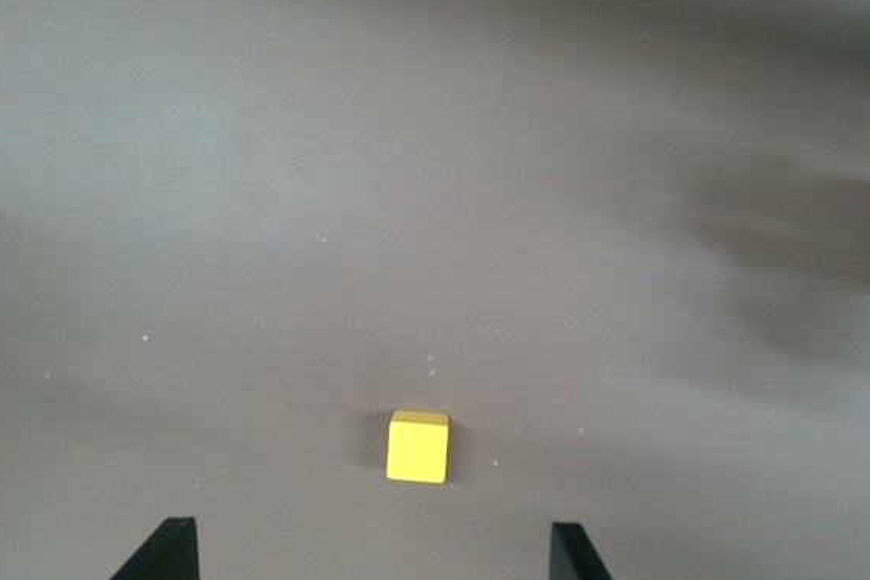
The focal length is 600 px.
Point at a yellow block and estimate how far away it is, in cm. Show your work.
Pixel: (417, 447)
Edges: (388, 445), (448, 449)
Size in the image = sqrt((448 - 388)^2 + (449 - 445)^2) = 60 px
Physical size: about 5.1 cm
Depth = focal length * physical size / size in the image = 600 * 5.1 / 60 = 51.0 cm
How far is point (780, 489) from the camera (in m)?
0.548
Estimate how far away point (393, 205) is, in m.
0.546
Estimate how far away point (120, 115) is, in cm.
54.9
